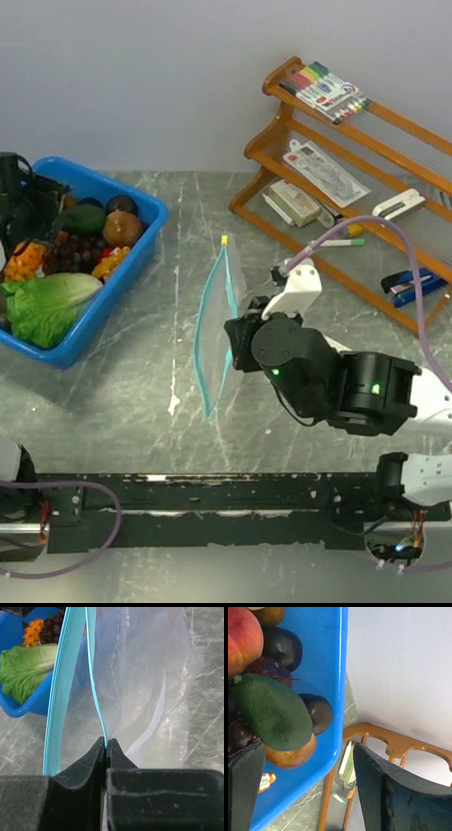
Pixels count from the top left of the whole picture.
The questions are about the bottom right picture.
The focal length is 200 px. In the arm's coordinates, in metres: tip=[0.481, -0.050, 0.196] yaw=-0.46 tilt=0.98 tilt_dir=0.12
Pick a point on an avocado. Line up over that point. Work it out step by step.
Avocado: pixel (275, 714)
Going straight down, the gripper lands at: (274, 729)
Offset right in the picture ~ 0.002 m
Offset up in the picture ~ 0.012 m
Picture right, in the arm's axes = (cos(yaw), sin(yaw)) = (cos(-0.46), sin(-0.46)) = (0.896, -0.444)
Picture up, in the arm's axes = (-sin(yaw), cos(yaw)) = (0.444, 0.896)
Move = offset right * picture right + offset up * picture up = 0.002 * (0.896, -0.444) + 0.012 * (0.444, 0.896) = (0.007, 0.010) m
Target = tip + move = (0.481, -0.050) + (0.007, 0.010) = (0.488, -0.040) m
Length of the move = sqrt(0.007**2 + 0.010**2) = 0.012 m
Lined up already (within 0.02 m)? 0.012 < 0.02, so yes
